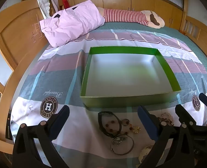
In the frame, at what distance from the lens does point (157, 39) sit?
1.586 feet

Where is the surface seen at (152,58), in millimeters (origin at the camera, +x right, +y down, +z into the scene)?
(218, -113, 318)

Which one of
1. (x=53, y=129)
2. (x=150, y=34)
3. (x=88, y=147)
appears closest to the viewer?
(x=53, y=129)

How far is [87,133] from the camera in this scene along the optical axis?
7.52 inches

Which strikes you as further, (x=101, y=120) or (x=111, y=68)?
(x=111, y=68)

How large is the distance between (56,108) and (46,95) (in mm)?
78

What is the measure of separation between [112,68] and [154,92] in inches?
7.00

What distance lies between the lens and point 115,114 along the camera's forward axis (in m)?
0.220

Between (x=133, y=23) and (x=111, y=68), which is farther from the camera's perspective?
(x=133, y=23)

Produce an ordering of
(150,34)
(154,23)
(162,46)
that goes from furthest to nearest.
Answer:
1. (154,23)
2. (150,34)
3. (162,46)

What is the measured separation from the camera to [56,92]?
0.274 m

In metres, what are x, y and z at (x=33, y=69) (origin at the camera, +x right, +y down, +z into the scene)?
(-0.417, -0.085, 0.366)

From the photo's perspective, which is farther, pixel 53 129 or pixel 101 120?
pixel 101 120

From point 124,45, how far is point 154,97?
13.89 inches

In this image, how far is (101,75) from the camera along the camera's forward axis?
303 millimetres

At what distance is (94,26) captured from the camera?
0.570 metres

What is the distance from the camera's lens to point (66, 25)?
17.54 inches

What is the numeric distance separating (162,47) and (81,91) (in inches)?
21.62

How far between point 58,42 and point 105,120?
0.525m

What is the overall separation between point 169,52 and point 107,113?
0.502 metres

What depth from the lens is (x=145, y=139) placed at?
6.66 inches

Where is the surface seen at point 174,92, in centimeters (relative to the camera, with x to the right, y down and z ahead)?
(19.3, 2.5, 16.7)

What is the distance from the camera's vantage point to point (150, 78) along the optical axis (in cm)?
28.1
